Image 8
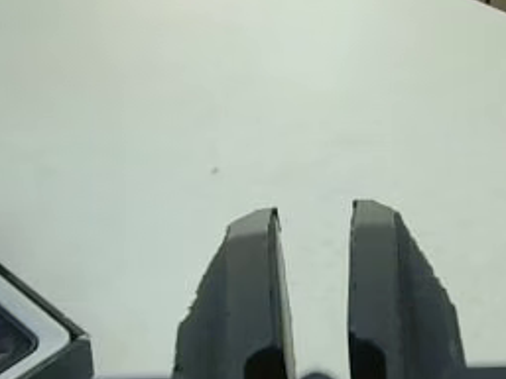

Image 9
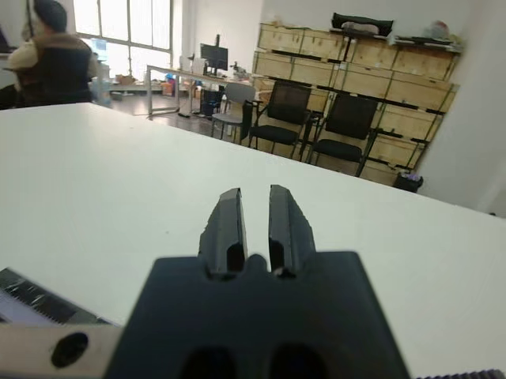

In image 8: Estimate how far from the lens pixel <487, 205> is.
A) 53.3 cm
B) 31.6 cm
B)
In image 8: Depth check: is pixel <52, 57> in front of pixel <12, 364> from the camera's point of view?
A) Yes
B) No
B)
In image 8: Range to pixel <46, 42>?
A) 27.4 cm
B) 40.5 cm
B)
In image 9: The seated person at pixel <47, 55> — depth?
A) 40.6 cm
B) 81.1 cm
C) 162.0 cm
C)
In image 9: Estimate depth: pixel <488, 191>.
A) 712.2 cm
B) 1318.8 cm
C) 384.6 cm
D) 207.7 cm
D)
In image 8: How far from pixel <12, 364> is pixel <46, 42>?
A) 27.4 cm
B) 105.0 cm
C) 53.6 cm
A)
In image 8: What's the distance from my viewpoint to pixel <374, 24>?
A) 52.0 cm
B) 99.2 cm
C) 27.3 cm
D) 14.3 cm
A)
